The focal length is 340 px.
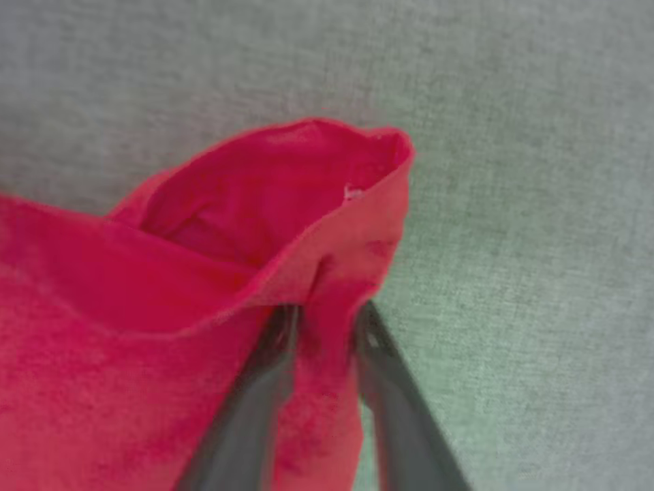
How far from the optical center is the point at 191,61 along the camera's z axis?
87 millimetres

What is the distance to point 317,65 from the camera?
3.49 inches

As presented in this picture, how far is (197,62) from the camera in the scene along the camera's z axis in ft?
0.286

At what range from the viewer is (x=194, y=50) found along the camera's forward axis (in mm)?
87
